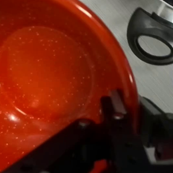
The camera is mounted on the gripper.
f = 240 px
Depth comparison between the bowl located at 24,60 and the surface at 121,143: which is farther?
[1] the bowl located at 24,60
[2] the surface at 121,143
1
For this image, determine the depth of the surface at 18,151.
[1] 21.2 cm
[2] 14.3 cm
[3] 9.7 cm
1
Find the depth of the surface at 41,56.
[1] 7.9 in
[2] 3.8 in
1
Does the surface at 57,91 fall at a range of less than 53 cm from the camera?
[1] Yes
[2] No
1
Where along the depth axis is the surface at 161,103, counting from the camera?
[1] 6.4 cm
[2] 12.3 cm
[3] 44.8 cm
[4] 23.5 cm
3
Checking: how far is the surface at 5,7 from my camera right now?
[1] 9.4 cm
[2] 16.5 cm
2
